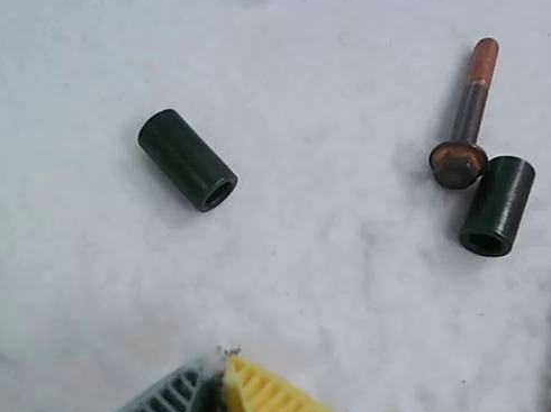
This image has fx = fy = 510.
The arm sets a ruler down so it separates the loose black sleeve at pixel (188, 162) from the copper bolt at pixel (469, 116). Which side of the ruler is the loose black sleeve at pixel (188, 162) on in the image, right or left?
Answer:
left
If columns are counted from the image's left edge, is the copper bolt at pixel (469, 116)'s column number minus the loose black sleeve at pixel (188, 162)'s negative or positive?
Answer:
positive
